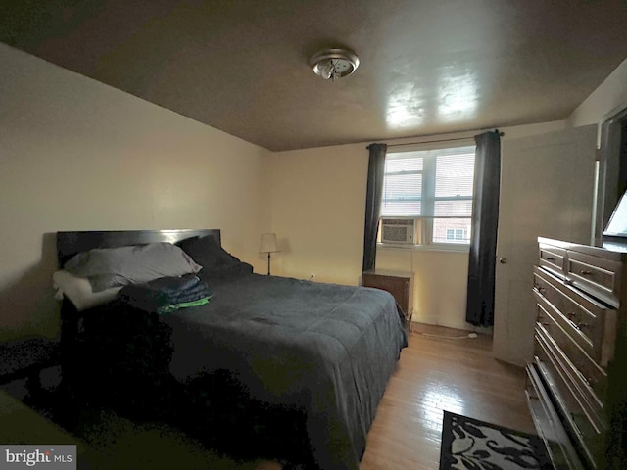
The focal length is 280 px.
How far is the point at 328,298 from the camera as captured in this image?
214 centimetres

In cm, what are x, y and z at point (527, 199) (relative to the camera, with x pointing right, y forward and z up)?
(187, 243, 31)

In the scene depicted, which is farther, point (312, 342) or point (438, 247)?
point (438, 247)

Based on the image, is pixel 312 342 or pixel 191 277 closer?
pixel 312 342

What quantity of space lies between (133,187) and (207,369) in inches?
76.4

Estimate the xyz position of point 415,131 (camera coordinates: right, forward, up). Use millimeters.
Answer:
(1240, 3355, 1252)

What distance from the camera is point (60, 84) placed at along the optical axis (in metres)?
2.02

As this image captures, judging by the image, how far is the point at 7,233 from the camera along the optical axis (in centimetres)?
180

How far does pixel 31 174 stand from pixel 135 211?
0.74 metres

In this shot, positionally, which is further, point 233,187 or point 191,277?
point 233,187

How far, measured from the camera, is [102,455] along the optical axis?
1.43 metres

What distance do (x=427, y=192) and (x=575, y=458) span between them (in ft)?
9.62

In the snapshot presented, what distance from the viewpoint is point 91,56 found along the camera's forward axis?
6.14 feet

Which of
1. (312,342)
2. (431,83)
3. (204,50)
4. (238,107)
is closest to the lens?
(312,342)

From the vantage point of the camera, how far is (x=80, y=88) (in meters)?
2.13

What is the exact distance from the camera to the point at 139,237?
2.52 meters

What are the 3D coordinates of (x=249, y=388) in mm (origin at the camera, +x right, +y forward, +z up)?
(-300, 1296, -717)

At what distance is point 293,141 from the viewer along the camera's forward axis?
3879 mm

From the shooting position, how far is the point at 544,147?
2.32 metres

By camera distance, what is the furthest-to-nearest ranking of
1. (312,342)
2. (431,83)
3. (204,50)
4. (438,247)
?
(438,247)
(431,83)
(204,50)
(312,342)

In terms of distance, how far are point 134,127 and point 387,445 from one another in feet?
10.2

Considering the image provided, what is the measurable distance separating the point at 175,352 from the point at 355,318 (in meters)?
1.03

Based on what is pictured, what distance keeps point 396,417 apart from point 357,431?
554mm
